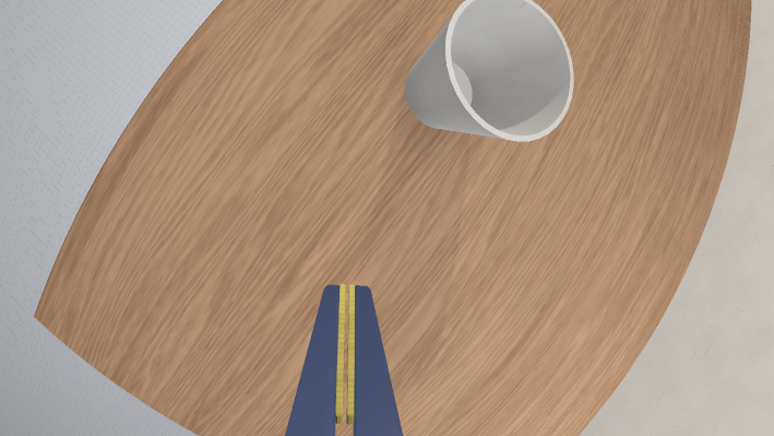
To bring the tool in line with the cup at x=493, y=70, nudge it right.
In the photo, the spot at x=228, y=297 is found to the left of the gripper.
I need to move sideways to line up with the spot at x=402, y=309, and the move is 4 cm right.
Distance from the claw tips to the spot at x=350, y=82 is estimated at 19 cm.
